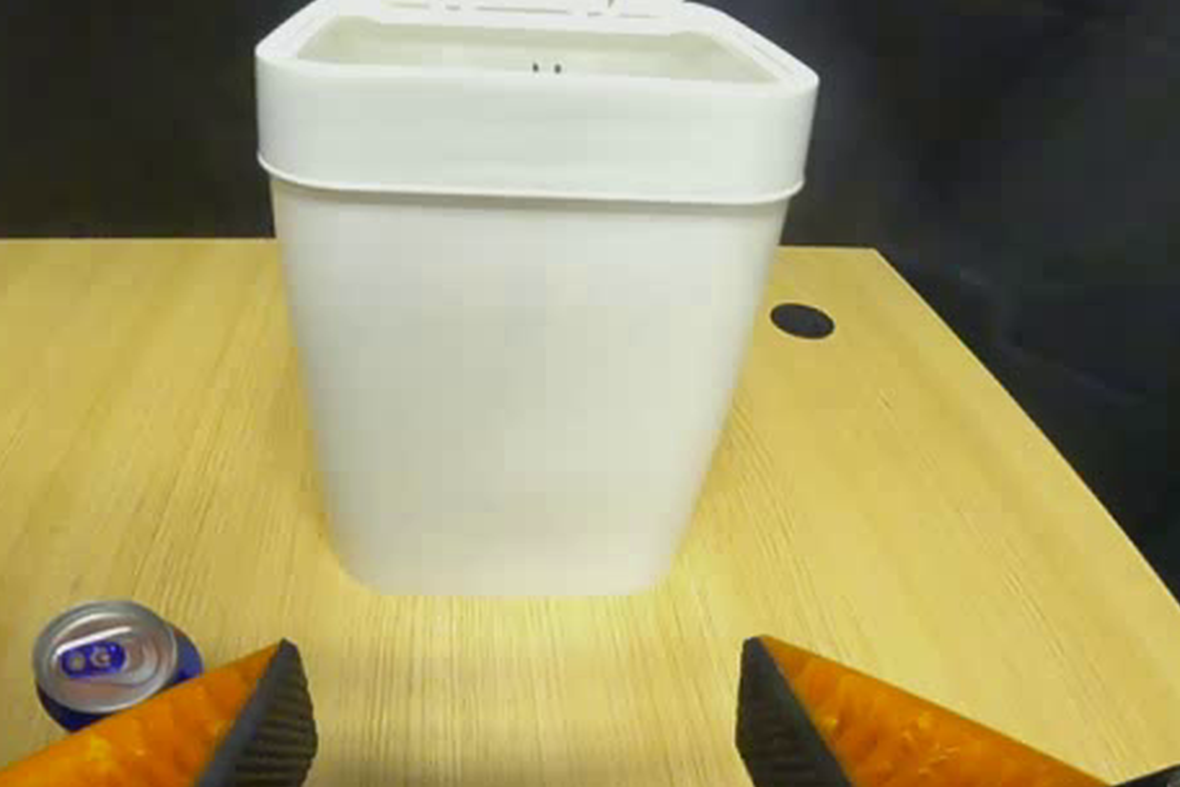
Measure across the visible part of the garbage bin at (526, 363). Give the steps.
Real size ≈ 18.0 cm
Edge pixels: (260, 144), (808, 144)
Size in pixels = 808 - 260 = 548 px
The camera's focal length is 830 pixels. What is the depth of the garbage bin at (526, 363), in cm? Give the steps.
Depth = focal length * real size / size in pixels = 830 * 18.0 / 548 = 27.3 cm
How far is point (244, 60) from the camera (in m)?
0.559
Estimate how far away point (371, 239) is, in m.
0.271
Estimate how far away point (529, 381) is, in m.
0.305
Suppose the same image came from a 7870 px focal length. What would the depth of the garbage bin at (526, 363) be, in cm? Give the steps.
Depth = focal length * real size / size in pixels = 7870 * 18.0 / 548 = 258.5 cm
